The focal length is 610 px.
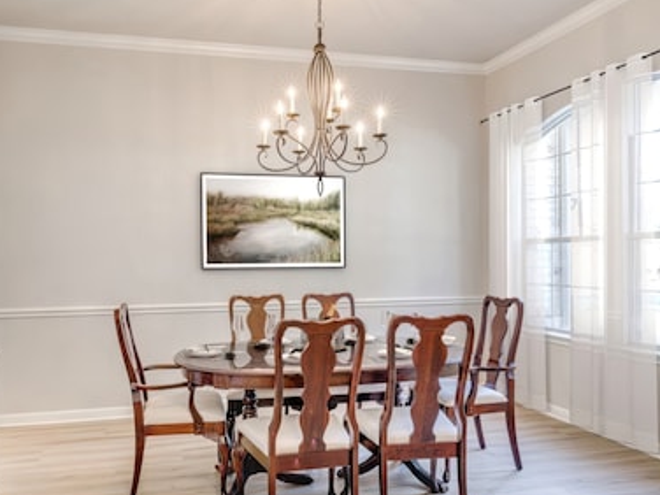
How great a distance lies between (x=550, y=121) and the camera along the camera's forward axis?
196 inches

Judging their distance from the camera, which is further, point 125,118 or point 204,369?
point 125,118

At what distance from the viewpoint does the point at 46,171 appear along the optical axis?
180 inches

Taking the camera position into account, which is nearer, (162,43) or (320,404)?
(320,404)

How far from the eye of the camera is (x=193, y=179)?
4.92 metres

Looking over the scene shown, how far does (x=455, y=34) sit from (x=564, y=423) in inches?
122

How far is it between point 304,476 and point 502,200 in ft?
9.97

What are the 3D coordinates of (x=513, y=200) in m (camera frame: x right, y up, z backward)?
(1.54, 0.39, -5.24)

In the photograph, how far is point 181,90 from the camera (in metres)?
4.91

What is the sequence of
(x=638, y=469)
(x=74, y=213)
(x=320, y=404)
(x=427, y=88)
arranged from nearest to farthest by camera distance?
(x=320, y=404)
(x=638, y=469)
(x=74, y=213)
(x=427, y=88)

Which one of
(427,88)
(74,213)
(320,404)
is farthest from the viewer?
(427,88)

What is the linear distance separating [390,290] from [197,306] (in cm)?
172

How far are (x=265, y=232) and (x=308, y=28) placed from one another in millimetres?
1624

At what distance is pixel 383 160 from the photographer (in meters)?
5.41

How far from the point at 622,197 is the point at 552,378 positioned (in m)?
1.60

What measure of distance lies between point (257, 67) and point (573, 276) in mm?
2991

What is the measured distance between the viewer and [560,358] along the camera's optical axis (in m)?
4.81

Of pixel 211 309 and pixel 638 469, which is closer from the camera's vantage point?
pixel 638 469

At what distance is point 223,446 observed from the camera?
123 inches

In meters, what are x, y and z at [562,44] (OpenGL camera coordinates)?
(1.77, 1.54, -4.79)

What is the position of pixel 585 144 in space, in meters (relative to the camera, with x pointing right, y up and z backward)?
(1.79, 0.72, -4.41)

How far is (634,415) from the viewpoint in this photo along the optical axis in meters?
3.99

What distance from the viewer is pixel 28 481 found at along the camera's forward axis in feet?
11.0
